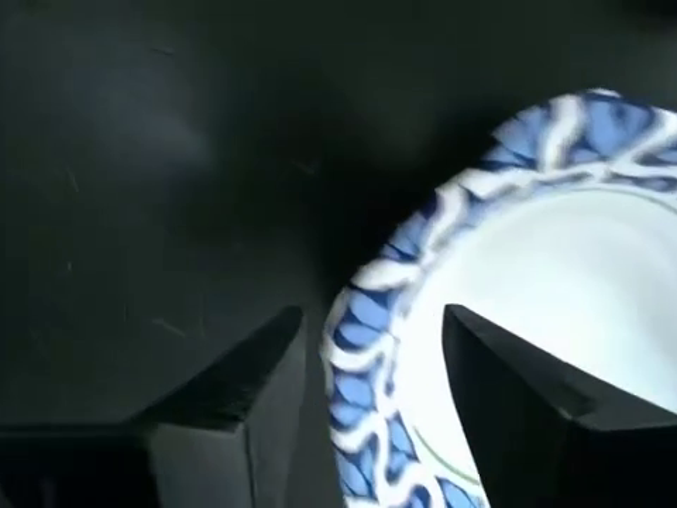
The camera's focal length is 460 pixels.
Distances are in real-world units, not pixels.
Question: How far is the point at (x=88, y=330) from the point at (x=502, y=425)?
Answer: roughly 6.3 in

Question: I need to know: is the point at (x=154, y=133) nearer the camera than the point at (x=502, y=425) is? Return a boolean.
Answer: false

Question: If you measured from the camera, how much farther would the point at (x=88, y=330) be than the point at (x=676, y=181)?
Answer: roughly 1.8 in

